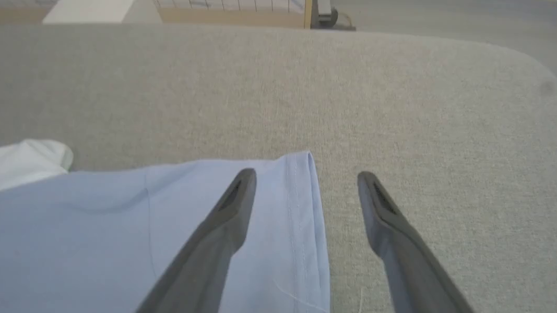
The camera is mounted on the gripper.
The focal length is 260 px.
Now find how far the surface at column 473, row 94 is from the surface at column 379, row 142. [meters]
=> 0.13 m.
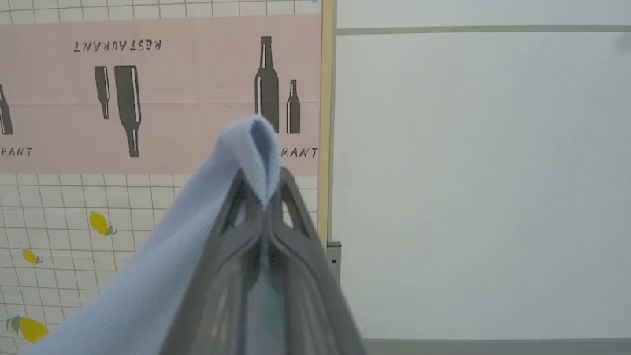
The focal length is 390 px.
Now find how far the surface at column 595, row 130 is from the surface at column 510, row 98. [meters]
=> 0.21 m.
